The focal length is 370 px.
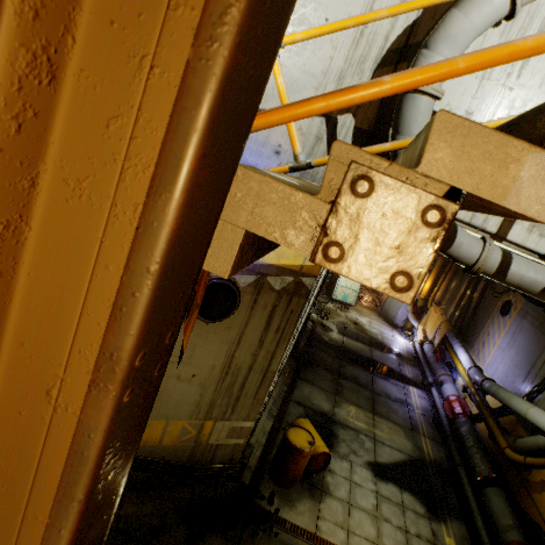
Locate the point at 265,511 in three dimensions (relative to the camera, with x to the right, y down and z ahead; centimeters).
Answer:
(-10, 518, 833)

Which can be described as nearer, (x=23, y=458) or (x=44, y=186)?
(x=44, y=186)

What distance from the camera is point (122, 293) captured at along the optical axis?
2.63 feet

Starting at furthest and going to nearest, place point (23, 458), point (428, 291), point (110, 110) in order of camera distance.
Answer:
point (428, 291) → point (23, 458) → point (110, 110)

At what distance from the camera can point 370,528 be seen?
29.0 ft

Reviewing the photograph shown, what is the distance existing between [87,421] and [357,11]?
611 centimetres

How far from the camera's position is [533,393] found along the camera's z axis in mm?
11923

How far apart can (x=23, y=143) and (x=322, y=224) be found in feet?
3.25

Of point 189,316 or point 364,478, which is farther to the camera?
point 364,478

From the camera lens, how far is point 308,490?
30.3ft

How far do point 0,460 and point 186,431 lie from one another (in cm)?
650

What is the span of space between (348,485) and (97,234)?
1080 cm

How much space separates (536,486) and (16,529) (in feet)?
44.6

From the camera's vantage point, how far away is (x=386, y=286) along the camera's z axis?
4.78ft

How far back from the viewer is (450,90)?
18.1ft

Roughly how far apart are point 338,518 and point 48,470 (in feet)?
31.0

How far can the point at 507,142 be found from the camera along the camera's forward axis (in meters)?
1.27

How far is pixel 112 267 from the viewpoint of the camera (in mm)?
992

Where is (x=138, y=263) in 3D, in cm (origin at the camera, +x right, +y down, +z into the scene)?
(-26, -2, 78)

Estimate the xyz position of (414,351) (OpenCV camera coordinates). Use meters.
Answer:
(8.09, 4.43, 20.55)

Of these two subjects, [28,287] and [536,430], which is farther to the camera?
[536,430]

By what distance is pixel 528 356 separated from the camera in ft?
43.2

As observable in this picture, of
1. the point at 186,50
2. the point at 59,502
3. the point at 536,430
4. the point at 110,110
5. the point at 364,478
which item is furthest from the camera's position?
the point at 536,430
